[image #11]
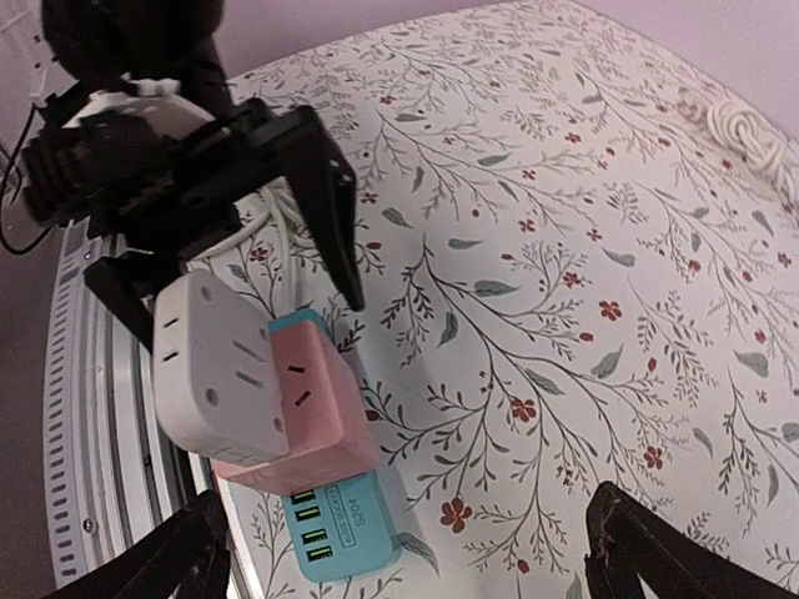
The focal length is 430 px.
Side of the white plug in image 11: left.
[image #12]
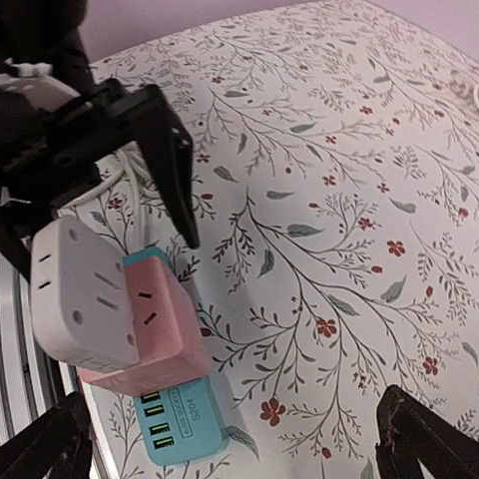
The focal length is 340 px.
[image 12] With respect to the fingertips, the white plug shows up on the left side of the frame.
